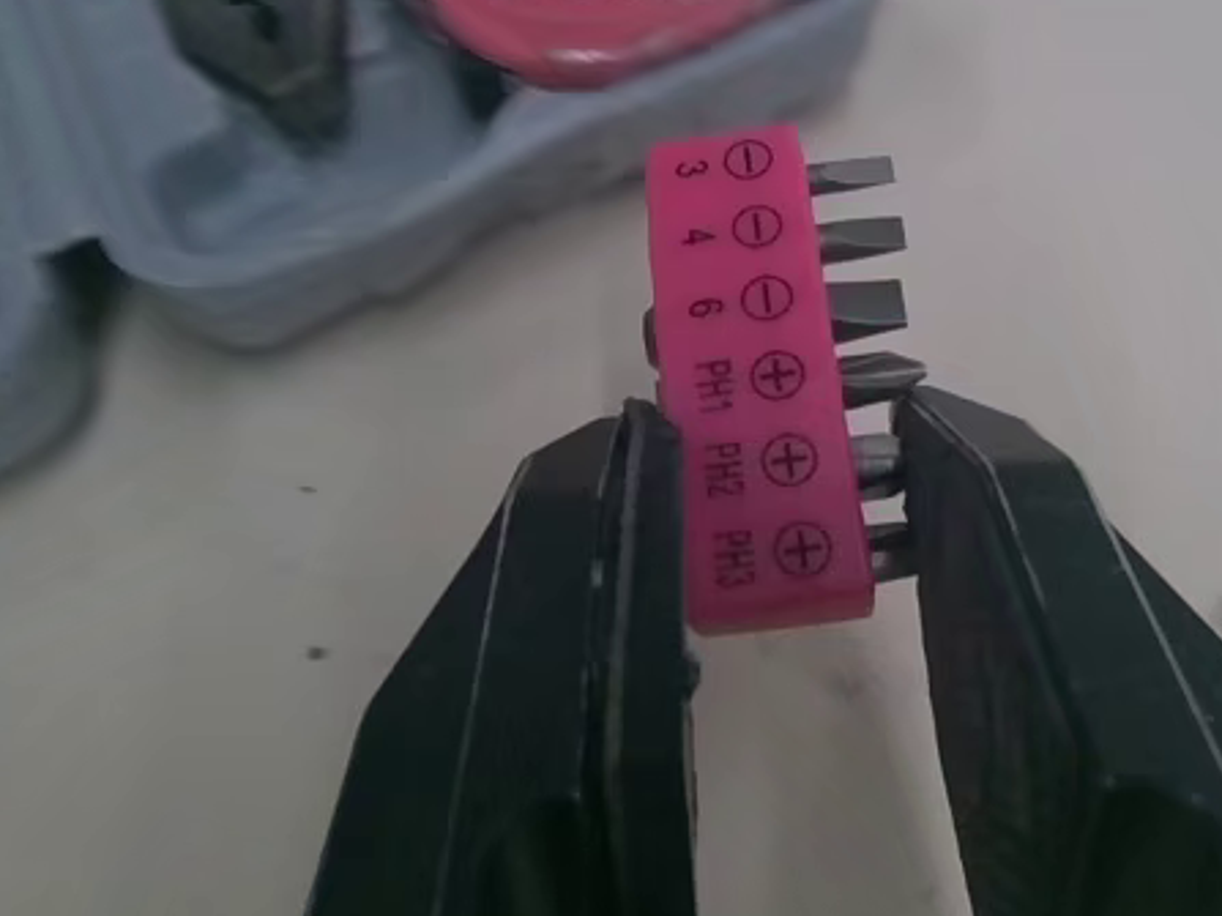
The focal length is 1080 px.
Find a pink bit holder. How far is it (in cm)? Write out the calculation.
Position in the image: (764, 343)
Edge pixels: (715, 137), (784, 627)
Apparent span = √((784 − 715)² + (627 − 137)²) = 495 px
Physical span ≈ 4.7 cm
Depth = focal length × physical span / apparent span = 1080 × 4.7 / 495 = 10.3 cm
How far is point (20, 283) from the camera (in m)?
0.135
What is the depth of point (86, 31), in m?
0.172
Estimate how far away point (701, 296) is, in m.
0.101
